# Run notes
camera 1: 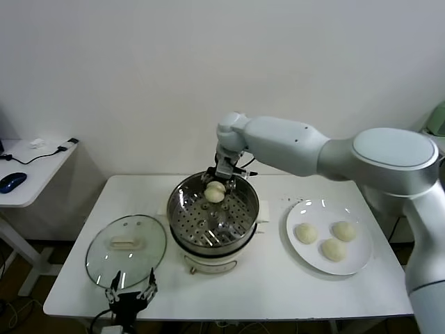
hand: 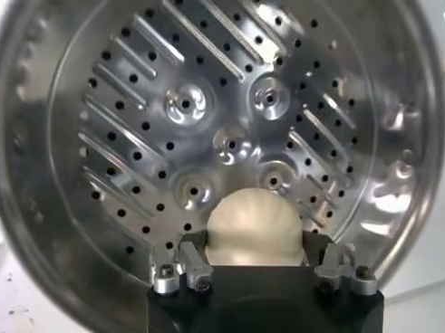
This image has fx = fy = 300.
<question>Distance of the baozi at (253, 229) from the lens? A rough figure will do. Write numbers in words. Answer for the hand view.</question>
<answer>Nine inches</answer>
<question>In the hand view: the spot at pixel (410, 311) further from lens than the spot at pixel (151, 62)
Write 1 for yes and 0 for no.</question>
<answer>1</answer>
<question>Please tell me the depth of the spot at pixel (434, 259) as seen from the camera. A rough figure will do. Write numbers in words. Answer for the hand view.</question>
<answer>Nineteen inches</answer>
